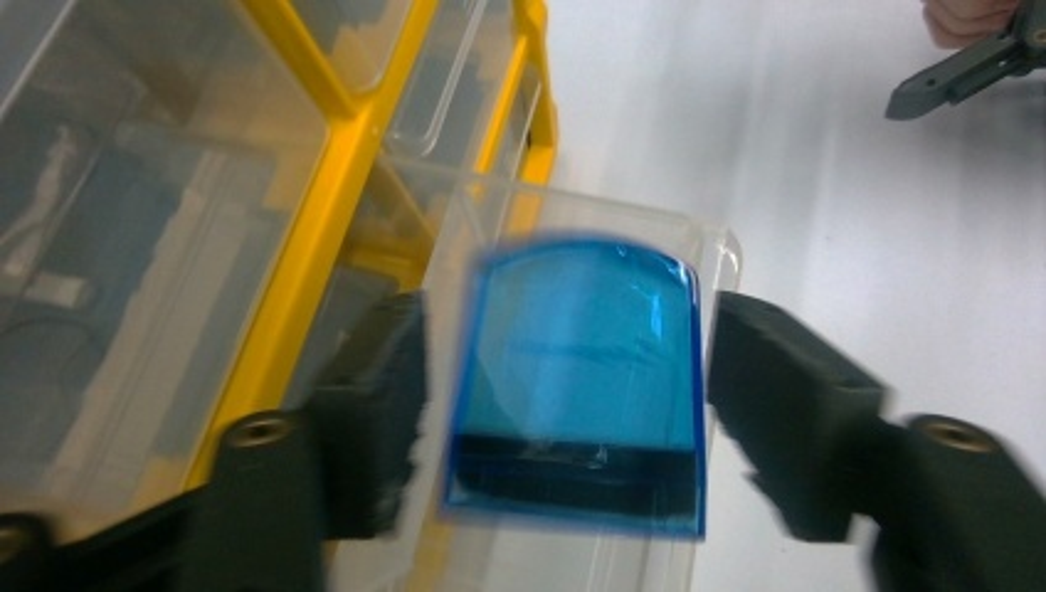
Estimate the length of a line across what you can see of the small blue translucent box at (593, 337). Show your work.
Actual size ≈ 4.8 cm
Endpoints: (572, 518), (606, 237)
Apparent size = sqrt((606 - 572)^2 + (518 - 237)^2) = 283 px
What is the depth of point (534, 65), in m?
0.276
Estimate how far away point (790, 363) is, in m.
0.074
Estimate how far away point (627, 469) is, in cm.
8.0
